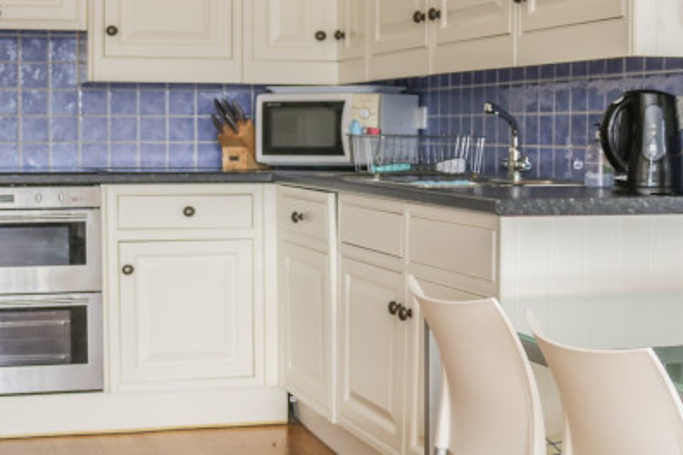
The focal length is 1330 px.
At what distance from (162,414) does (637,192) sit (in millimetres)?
2111

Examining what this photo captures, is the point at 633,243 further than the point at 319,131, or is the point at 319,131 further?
the point at 319,131

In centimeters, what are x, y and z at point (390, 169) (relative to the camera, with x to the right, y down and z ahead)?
(16, -18, 422)

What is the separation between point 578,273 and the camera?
9.31 feet

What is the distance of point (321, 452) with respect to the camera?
4208 mm

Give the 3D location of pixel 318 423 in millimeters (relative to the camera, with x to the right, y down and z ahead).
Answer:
(-76, 646, 4399)

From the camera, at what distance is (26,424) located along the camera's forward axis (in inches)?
174

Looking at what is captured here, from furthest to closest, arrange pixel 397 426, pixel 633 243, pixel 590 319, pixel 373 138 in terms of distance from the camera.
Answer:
pixel 373 138 > pixel 397 426 > pixel 633 243 > pixel 590 319

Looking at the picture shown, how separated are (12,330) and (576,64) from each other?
202 centimetres

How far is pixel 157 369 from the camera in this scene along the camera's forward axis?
4.48m

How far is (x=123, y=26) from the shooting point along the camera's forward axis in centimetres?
465

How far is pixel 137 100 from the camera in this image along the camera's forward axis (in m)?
5.05

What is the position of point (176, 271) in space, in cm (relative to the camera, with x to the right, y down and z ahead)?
(-55, 15, 447)

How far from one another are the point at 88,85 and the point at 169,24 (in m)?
0.51

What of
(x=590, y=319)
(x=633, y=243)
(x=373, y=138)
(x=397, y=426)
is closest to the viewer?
(x=590, y=319)

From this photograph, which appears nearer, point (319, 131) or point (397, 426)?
point (397, 426)

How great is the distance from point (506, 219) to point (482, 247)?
0.12 metres

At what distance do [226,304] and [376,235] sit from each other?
114 cm

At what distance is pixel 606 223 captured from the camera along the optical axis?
2.84 m

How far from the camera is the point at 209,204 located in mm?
4478

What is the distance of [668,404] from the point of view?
4.84 feet

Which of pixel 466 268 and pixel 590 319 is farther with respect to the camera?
pixel 466 268

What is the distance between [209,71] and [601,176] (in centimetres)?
181
